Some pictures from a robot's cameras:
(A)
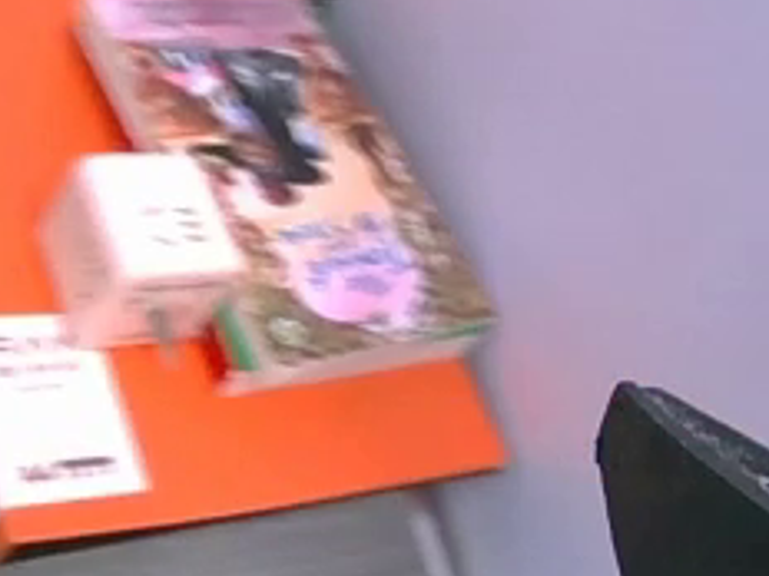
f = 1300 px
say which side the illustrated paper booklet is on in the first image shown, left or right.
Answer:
Left
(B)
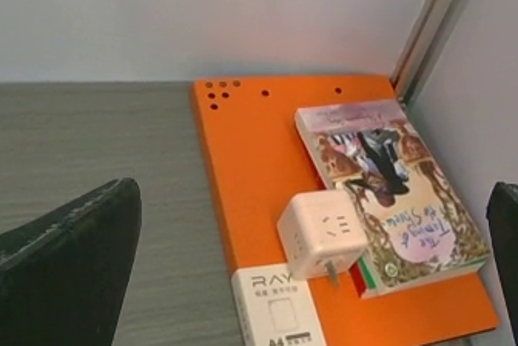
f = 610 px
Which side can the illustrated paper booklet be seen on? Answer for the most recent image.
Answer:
Right
